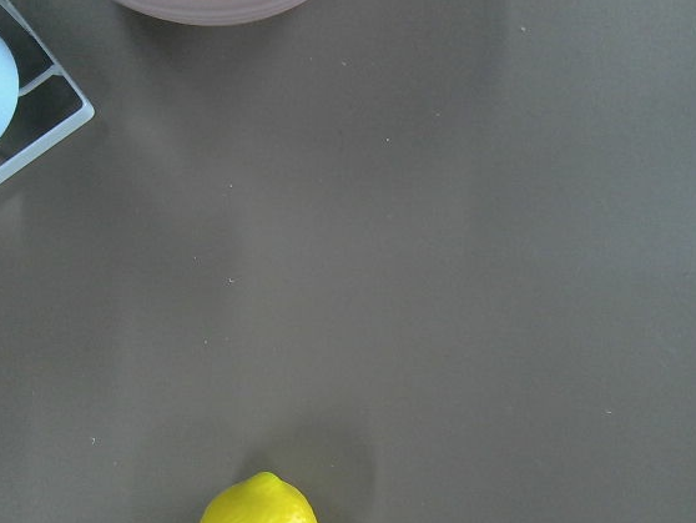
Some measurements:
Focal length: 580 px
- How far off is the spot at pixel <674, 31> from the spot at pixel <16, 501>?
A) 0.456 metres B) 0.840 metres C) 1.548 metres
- A) 0.456 metres
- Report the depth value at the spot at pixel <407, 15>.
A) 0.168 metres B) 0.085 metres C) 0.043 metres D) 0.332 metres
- D) 0.332 metres
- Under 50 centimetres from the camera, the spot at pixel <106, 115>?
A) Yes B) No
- A) Yes
